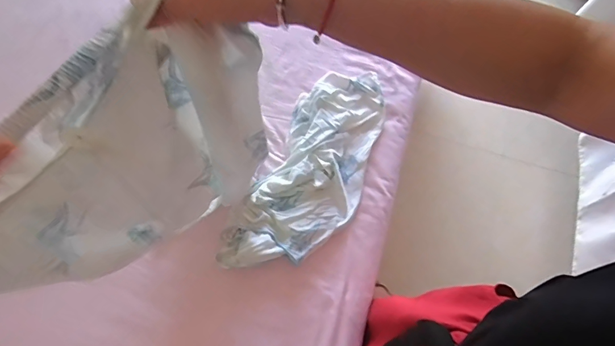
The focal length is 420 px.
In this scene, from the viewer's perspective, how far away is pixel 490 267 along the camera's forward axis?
4.820ft

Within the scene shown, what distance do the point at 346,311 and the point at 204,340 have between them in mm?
295

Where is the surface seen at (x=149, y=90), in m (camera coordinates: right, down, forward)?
(-0.136, -0.071, 0.361)

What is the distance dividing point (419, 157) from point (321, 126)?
0.68 metres

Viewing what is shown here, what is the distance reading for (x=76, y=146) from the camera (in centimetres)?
29.7

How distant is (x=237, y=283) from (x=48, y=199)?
60.1 cm

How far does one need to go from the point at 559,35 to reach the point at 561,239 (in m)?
1.35

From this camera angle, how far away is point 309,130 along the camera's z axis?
3.221 ft

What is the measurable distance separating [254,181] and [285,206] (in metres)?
0.09

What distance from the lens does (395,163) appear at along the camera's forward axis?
1.01m

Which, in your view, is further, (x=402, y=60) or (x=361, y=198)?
(x=361, y=198)

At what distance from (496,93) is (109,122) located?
306 millimetres

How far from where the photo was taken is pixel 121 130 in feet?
1.14

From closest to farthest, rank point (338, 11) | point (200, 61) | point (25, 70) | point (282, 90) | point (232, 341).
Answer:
point (338, 11)
point (200, 61)
point (232, 341)
point (282, 90)
point (25, 70)

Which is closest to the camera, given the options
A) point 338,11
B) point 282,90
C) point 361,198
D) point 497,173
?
point 338,11

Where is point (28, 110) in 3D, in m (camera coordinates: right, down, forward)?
(-0.178, -0.040, 0.268)

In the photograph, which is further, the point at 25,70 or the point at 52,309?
the point at 25,70

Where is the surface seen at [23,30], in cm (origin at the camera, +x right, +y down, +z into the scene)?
(-81.7, -41.0, 120.9)

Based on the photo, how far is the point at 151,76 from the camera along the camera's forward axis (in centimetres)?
36.0

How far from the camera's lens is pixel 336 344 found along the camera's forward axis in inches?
33.54

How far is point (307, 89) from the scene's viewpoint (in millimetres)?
1067

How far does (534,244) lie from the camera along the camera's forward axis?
4.715ft

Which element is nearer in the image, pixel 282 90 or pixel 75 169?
pixel 75 169
